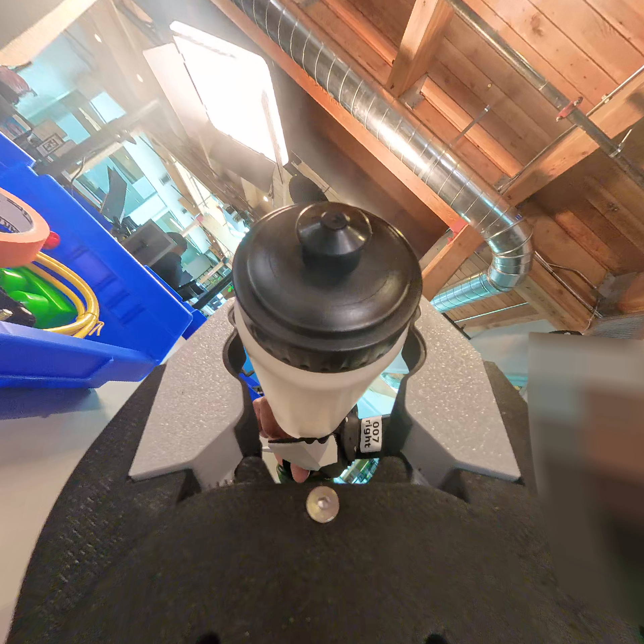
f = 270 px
Input: Report the depth value at pixel x=380, y=58.
Output: Roughly 2.33 metres
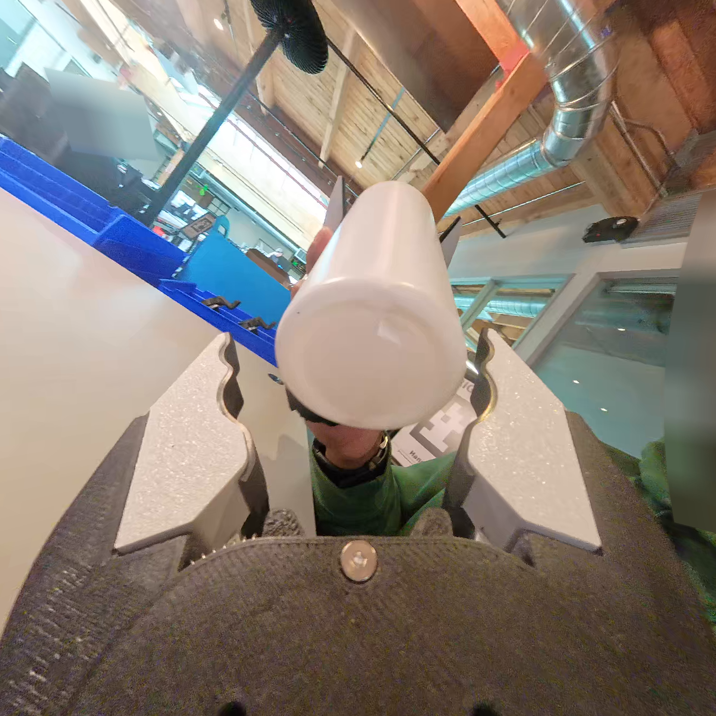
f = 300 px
Input: Report the depth value at pixel x=565, y=218.
Output: Roughly 2.79 metres
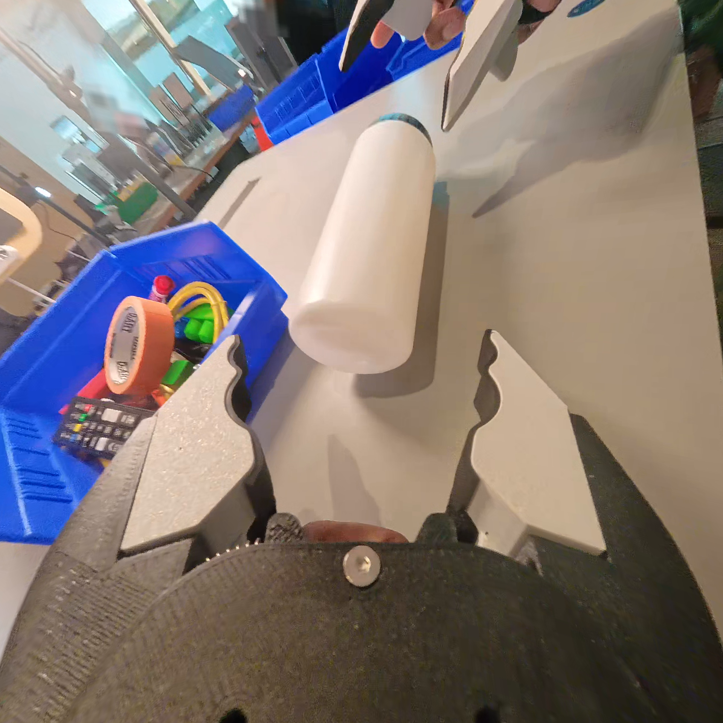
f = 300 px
Input: Report the depth value at pixel x=681, y=509.
Output: Roughly 0.11 metres
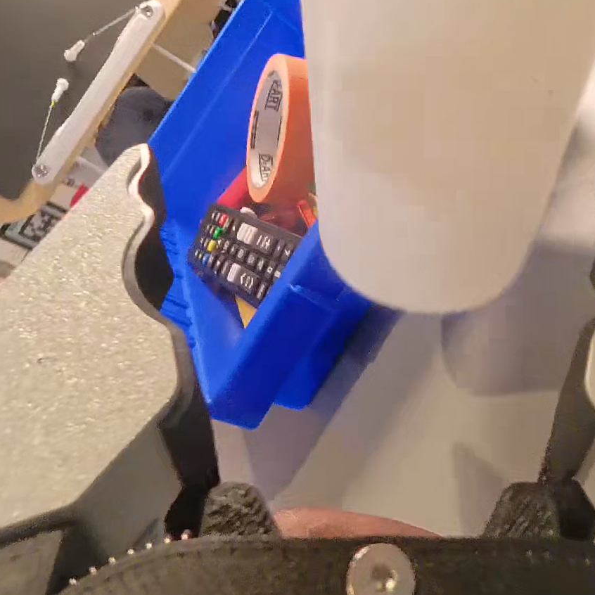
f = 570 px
Input: Report the depth value at pixel x=403, y=351.
Output: Roughly 0.24 metres
